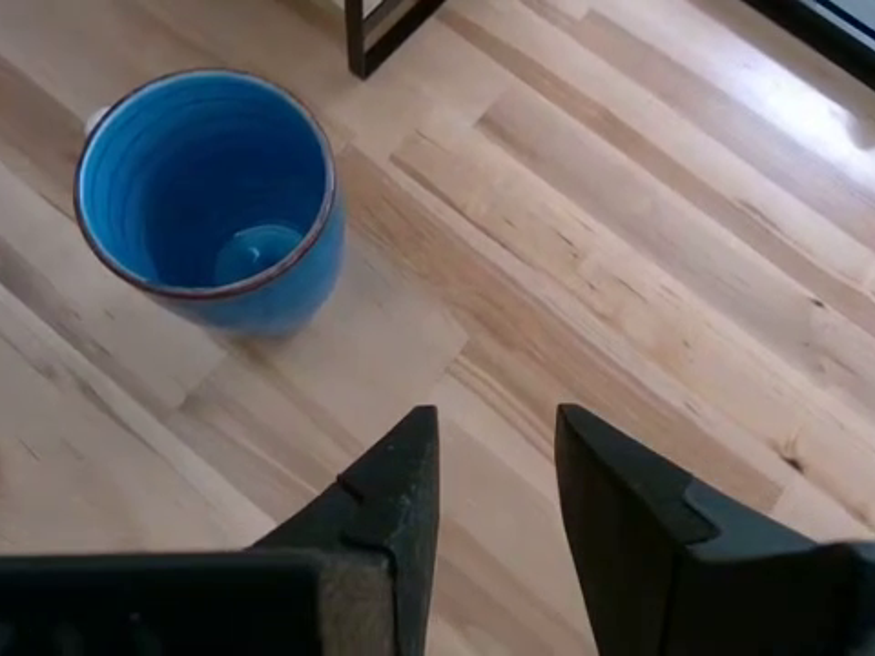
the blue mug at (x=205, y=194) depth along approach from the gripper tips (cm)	16.8
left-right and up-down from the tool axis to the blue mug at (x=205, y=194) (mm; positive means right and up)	(-118, 21)
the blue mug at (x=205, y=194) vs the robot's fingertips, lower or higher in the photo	higher
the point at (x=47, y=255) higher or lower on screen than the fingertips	higher
